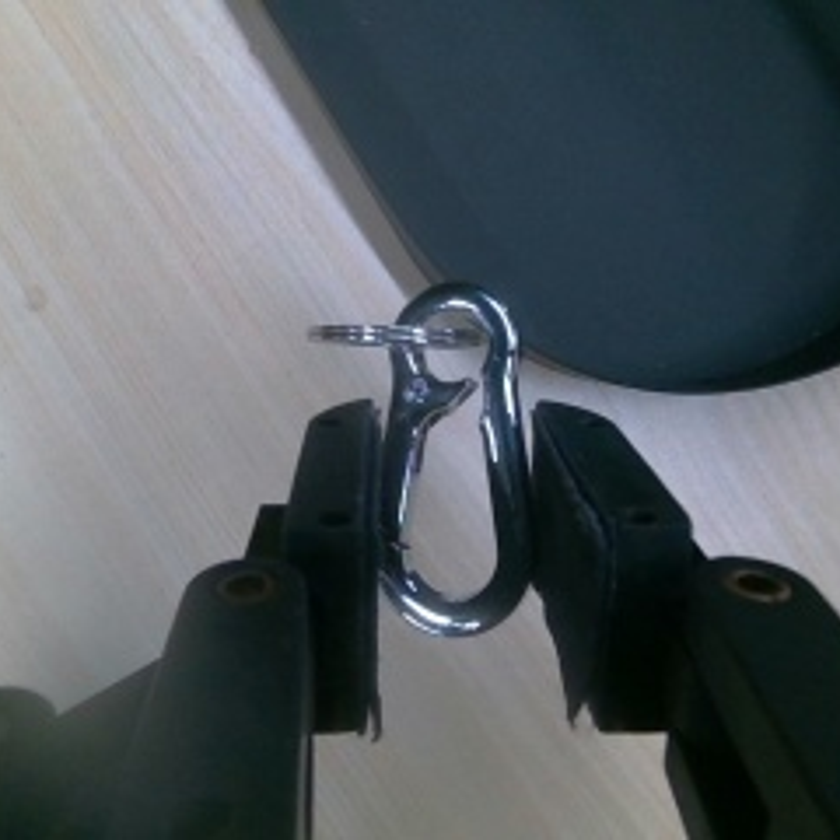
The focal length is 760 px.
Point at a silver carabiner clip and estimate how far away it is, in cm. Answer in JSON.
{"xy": [428, 397], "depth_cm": 10.9}
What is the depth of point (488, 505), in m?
0.198
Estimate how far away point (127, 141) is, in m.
0.194
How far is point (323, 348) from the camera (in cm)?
19.6
